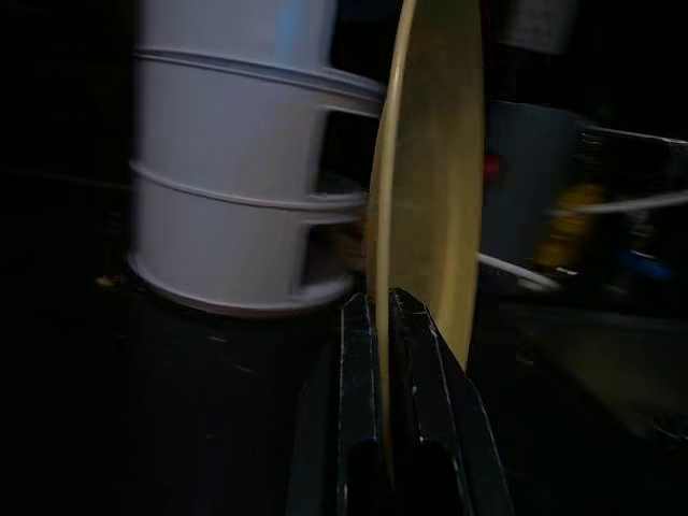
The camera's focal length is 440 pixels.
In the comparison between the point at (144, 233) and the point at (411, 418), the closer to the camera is the point at (411, 418).
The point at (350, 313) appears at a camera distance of 8.8 cm.
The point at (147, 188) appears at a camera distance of 36.7 cm.
